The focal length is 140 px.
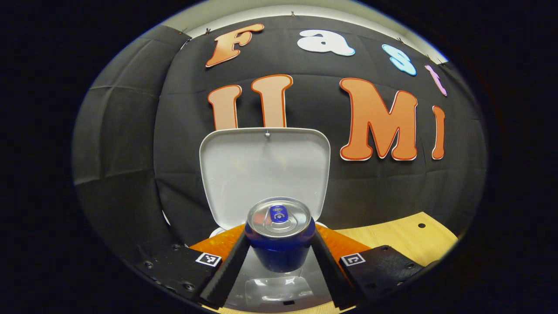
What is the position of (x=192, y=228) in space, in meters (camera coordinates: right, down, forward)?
(-0.483, 0.436, 0.580)

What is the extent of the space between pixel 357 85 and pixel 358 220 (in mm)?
653

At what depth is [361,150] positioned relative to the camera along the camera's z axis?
429mm

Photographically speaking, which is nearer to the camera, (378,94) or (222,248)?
(222,248)

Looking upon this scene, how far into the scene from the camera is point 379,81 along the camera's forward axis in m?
0.361

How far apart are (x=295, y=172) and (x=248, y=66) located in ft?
1.731

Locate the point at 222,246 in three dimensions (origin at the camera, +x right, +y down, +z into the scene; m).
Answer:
(-0.044, 0.076, 0.082)

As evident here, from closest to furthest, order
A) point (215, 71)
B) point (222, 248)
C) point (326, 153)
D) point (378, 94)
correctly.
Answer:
point (222, 248) < point (326, 153) < point (378, 94) < point (215, 71)

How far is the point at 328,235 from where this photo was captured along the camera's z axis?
0.335 ft

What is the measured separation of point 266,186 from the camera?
23.3 cm

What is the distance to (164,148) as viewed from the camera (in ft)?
1.672

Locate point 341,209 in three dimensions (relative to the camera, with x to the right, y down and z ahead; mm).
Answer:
(267, 237, 513)

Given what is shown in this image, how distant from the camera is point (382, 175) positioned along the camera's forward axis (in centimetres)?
44.3

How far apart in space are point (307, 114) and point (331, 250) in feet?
1.439

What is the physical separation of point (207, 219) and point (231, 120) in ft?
1.806

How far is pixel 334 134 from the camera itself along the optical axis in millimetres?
435

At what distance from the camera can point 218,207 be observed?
22.4 cm

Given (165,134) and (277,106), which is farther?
(165,134)

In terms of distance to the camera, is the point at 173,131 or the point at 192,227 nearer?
the point at 173,131

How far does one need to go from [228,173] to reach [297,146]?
0.405 ft

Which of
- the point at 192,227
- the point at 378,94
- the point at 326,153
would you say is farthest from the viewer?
the point at 192,227

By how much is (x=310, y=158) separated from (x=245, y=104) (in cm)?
37.3

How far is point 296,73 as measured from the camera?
1.370ft
